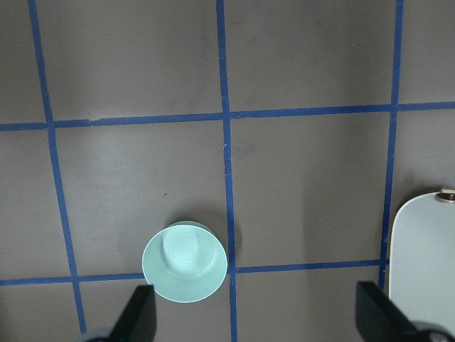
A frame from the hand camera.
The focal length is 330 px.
- Align with the mint bowl at (x=185, y=261): left or right?
- Left!
- How far is the mint bowl at (x=185, y=261) from where the picture was taken? In m, please.
- I'd say 0.51 m.
